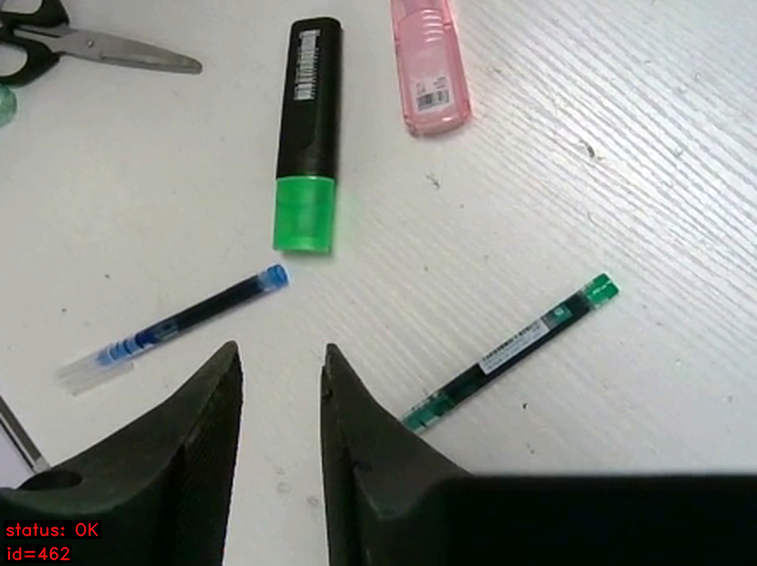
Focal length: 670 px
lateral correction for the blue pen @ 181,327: left
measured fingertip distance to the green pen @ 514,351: 14.0 cm
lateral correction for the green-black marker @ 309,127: 0.5 cm right
